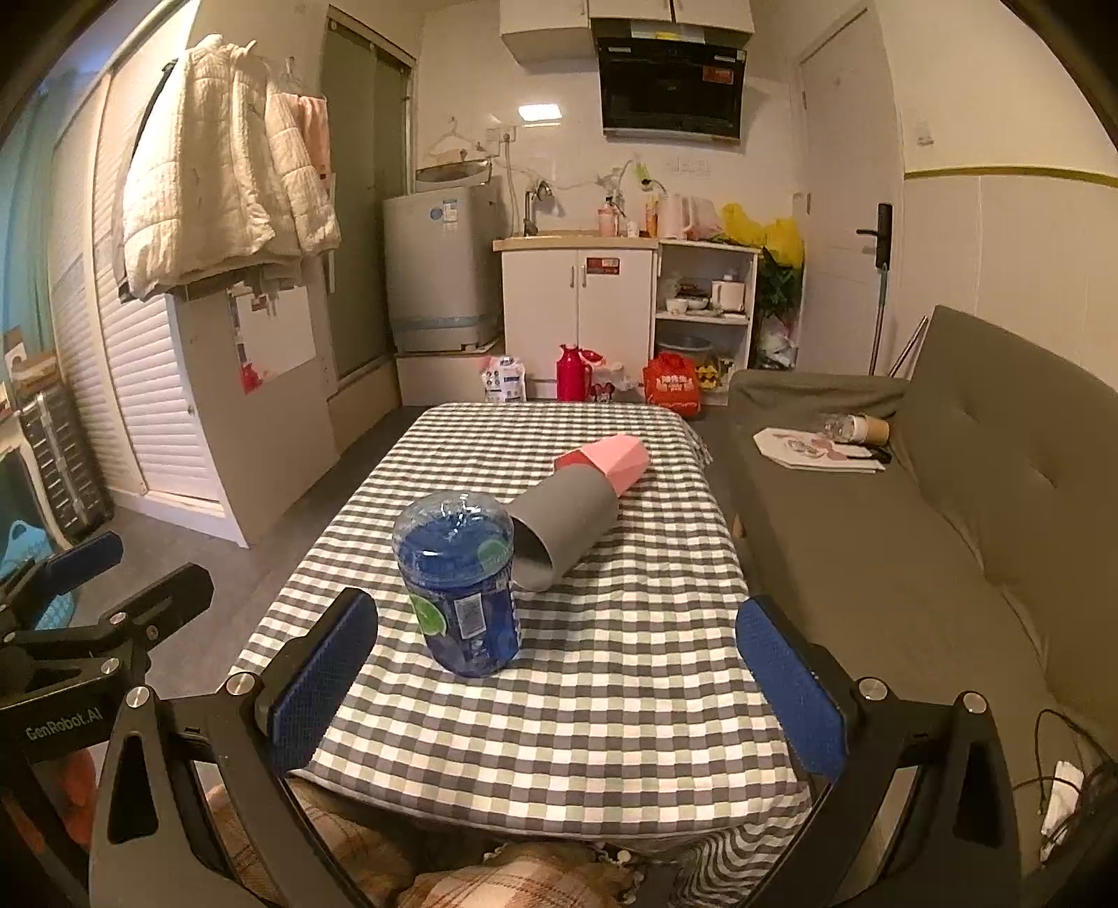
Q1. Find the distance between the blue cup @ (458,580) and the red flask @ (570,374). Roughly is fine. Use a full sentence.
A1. The 3D distance between the blue cup @ (458,580) and the red flask @ (570,374) comes to 153 centimeters.

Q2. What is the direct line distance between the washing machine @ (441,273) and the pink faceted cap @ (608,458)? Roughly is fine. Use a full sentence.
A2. The straight-line distance between the washing machine @ (441,273) and the pink faceted cap @ (608,458) is 174 centimeters.

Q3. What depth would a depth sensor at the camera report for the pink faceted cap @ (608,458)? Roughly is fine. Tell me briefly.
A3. The depth at the pink faceted cap @ (608,458) is 40 centimeters.

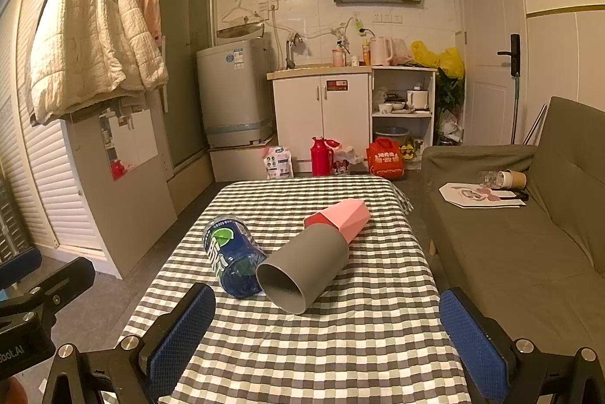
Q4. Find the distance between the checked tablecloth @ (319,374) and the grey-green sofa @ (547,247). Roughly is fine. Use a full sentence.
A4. The 3D distance between the checked tablecloth @ (319,374) and the grey-green sofa @ (547,247) comes to 81 centimeters.

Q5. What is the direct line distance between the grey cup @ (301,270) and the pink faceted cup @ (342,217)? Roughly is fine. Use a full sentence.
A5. The straight-line distance between the grey cup @ (301,270) and the pink faceted cup @ (342,217) is 12 centimeters.

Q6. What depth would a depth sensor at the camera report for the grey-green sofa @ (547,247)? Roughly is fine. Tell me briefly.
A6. The depth at the grey-green sofa @ (547,247) is 63 centimeters.

